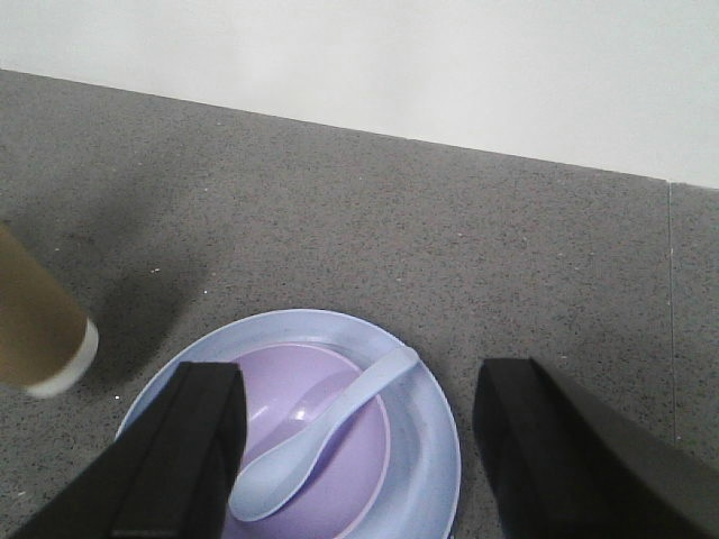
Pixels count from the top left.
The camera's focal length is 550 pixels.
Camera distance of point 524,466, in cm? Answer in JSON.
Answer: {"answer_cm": 8.8}
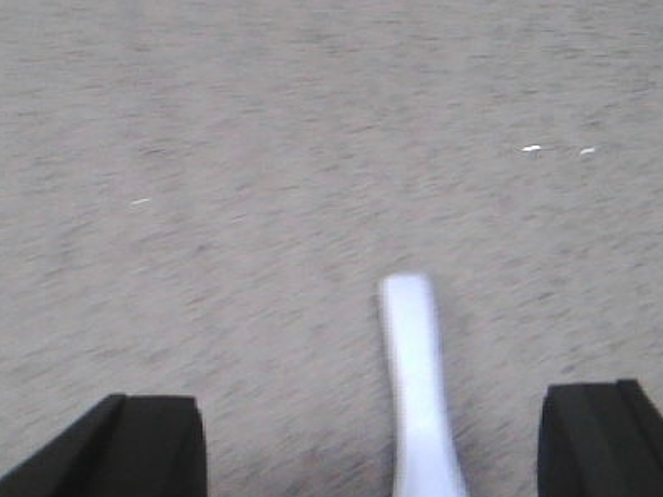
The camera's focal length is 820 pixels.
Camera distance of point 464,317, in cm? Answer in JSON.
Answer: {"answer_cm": 31.7}
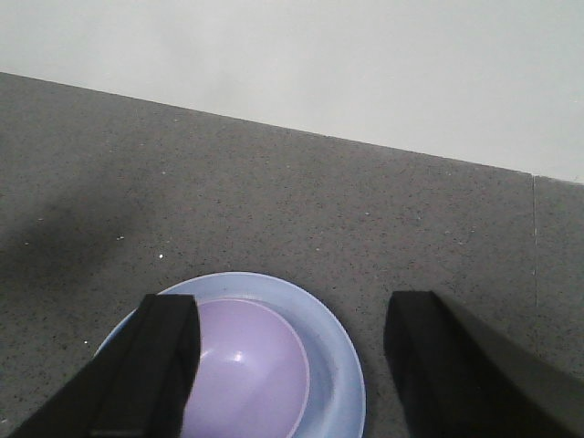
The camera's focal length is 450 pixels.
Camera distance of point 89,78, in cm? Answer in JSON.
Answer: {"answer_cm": 76.4}
